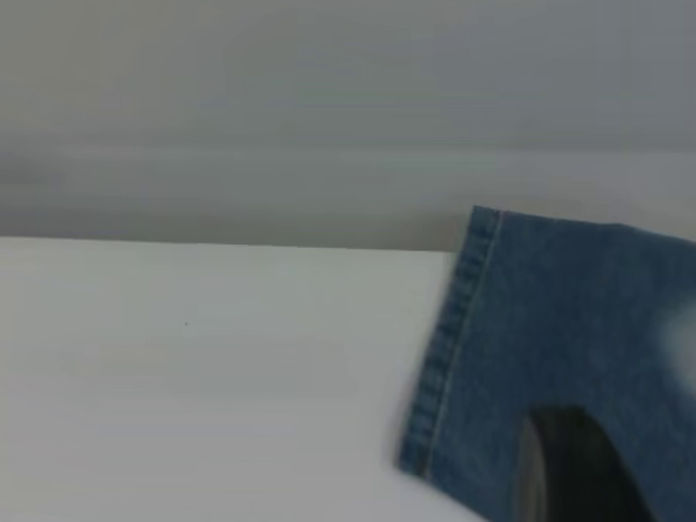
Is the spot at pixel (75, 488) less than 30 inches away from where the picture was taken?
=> Yes.
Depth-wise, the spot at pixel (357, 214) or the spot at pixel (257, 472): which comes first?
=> The spot at pixel (257, 472).
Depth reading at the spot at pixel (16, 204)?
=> 24.4 inches.
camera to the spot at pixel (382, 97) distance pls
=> 22.3 inches.
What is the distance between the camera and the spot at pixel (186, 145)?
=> 23.3 inches.
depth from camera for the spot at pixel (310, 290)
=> 22.0 inches.
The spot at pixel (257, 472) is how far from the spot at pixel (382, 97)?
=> 9.1 inches.
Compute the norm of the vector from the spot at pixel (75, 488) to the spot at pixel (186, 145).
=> 8.8 inches.
